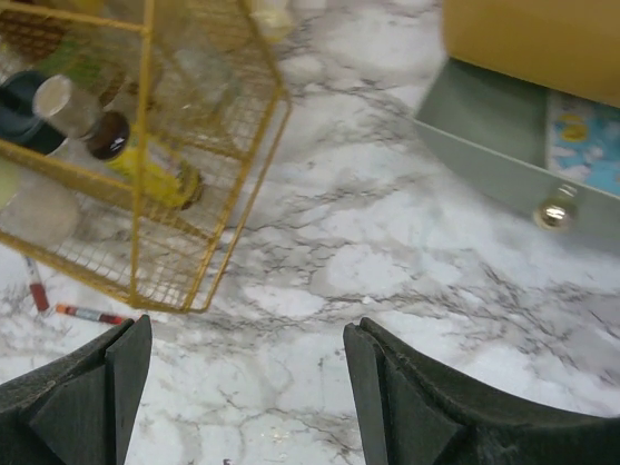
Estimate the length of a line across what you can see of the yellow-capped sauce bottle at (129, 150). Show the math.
True size: about 14.8 cm
Opposite edges: (39, 87), (197, 199)
Apparent size = sqrt((197 - 39)^2 + (199 - 87)^2) = 194 px
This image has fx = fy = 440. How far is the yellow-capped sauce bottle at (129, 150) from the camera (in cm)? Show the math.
Distance from the camera = focal length * true size / apparent size = 440 * 14.8 / 194 = 33.6 cm
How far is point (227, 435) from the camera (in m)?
0.384
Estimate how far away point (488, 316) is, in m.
0.336
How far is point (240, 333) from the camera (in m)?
0.396
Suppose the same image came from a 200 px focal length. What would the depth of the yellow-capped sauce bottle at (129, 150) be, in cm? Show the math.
Distance from the camera = focal length * true size / apparent size = 200 * 14.8 / 194 = 15.3 cm
